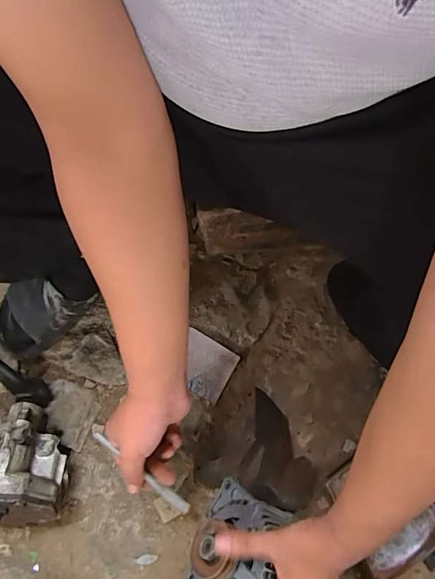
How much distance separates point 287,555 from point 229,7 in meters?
0.451

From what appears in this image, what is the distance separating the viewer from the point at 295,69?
0.912ft

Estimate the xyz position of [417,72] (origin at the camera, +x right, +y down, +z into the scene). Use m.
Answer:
(0.126, -0.136, 0.274)

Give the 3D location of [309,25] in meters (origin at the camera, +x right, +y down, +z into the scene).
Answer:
(0.053, -0.150, 0.250)

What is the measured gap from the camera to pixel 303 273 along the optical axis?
2.365ft

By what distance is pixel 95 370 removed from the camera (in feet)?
2.182

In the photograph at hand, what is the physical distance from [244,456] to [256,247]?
1.080ft

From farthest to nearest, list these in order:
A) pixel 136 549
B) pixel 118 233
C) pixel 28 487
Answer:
pixel 136 549
pixel 28 487
pixel 118 233

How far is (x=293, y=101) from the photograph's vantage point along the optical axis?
0.960 feet

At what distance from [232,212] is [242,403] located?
0.299m

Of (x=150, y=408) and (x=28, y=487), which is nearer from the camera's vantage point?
(x=150, y=408)

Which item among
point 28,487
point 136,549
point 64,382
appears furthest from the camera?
point 64,382

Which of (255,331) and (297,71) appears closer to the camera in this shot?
(297,71)

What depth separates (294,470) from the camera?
57.0cm

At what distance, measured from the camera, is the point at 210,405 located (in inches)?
25.69

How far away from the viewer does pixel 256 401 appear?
606 millimetres

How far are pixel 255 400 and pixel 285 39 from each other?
0.466 m

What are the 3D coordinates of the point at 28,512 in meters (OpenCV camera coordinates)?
(-0.247, 0.293, 0.532)

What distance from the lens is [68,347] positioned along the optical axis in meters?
0.674

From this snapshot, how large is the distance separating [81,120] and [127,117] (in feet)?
0.111

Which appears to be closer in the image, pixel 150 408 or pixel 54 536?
pixel 150 408

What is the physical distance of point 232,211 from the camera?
59.0cm

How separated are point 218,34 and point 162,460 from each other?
1.397ft
